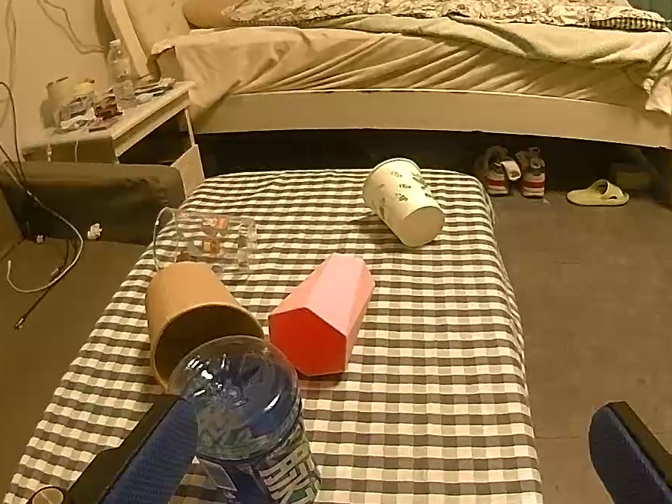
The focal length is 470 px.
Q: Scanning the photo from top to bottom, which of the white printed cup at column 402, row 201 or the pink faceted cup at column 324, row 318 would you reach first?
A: The white printed cup.
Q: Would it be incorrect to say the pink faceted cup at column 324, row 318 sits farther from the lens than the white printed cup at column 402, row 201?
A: Yes.
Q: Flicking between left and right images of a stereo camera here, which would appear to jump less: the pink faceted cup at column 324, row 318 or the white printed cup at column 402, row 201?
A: The white printed cup.
